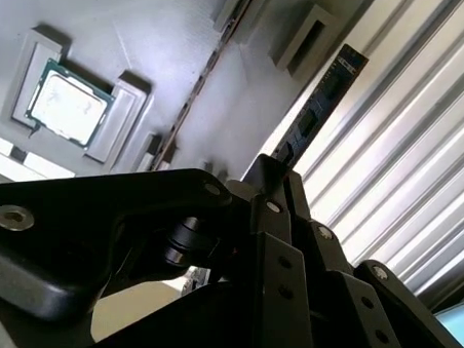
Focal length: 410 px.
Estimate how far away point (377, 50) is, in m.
0.228
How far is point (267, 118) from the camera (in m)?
0.242
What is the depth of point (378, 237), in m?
0.292
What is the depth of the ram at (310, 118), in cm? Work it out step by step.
Physical span: about 4.8 cm
Opposite edges: (282, 161), (356, 51)
Apparent span = sqrt((356 - 282)^2 + (161 - 51)^2) = 133 px
Distance from the camera = focal length * physical span / apparent span = 410 * 4.8 / 133 = 14.8 cm
